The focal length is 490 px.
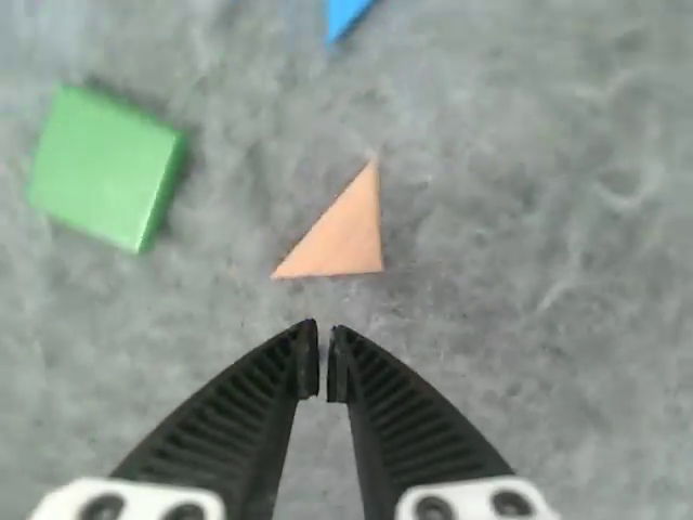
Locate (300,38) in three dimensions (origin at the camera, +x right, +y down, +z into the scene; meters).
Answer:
(-0.016, -0.063, 0.140)

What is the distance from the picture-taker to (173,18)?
0.135m

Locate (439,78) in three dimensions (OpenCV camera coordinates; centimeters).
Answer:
(2.5, -5.5, 14.7)

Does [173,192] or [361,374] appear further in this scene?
[173,192]

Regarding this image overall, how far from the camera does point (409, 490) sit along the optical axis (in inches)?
3.01

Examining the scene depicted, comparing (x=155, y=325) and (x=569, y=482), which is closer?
(x=155, y=325)

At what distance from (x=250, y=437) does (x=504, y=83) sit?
12.3 cm

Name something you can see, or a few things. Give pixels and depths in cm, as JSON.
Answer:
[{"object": "green square", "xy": [103, 169], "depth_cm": 13.4}, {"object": "tan triangle", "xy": [341, 232], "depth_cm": 15.6}]

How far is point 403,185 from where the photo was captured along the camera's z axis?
0.508 feet

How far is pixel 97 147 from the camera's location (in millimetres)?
133

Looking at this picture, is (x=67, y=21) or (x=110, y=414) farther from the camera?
(x=110, y=414)

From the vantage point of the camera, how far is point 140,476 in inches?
3.00

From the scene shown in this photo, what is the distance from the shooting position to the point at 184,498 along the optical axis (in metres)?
0.070

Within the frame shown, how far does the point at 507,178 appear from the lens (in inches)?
6.19

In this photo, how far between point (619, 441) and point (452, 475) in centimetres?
14.1

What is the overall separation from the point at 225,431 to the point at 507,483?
0.160 feet

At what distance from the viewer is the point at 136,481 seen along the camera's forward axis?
75 millimetres

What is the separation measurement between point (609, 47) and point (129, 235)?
0.153 meters
